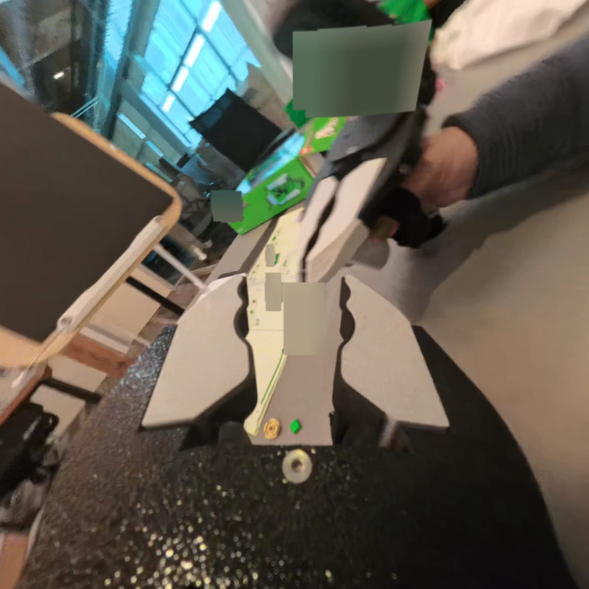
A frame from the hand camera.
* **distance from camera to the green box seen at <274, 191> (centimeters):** 52.2
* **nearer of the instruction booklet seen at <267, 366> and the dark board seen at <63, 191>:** instruction booklet
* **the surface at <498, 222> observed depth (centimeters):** 20.4
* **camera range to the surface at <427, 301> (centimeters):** 20.3
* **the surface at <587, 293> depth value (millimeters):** 142
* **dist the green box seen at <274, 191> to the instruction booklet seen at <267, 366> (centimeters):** 38.8
